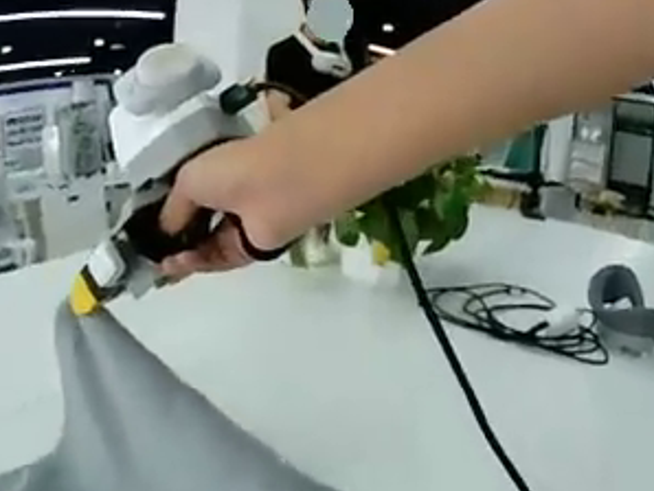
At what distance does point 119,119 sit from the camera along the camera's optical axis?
0.258 m

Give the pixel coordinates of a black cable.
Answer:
(512, 318)

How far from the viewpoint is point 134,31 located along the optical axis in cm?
517.9

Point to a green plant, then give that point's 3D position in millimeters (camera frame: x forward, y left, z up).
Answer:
(424, 207), at (713, -149, 62)

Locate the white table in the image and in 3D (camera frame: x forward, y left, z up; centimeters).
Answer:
(328, 373), at (51.6, 0.0, -14.5)

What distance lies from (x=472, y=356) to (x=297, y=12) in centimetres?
356.5

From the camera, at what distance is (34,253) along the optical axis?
208.0cm

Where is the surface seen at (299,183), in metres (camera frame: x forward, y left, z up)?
(0.210, 0.013, 0.028)

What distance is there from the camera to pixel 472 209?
1712 mm

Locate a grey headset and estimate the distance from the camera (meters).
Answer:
[630,318], 0.549 meters

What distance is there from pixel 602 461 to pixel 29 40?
6.753 m

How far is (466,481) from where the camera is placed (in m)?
0.337

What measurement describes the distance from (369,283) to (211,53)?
130.28 inches

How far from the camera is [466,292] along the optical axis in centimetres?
79.4

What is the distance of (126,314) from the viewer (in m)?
0.669

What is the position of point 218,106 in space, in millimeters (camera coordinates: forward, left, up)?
(264, 65, 84)

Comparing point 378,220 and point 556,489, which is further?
point 378,220

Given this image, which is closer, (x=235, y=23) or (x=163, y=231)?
(x=163, y=231)

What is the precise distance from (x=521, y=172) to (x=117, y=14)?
16.339 ft

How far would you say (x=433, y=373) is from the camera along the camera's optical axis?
0.521m

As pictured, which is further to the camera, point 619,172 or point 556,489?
point 619,172
